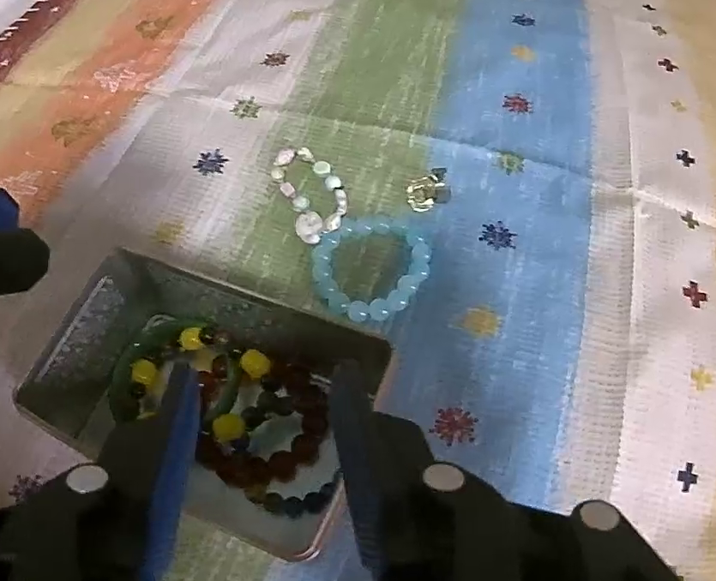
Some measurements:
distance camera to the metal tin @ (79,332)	8.5in
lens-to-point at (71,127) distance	13.8in
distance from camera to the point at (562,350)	10.6in
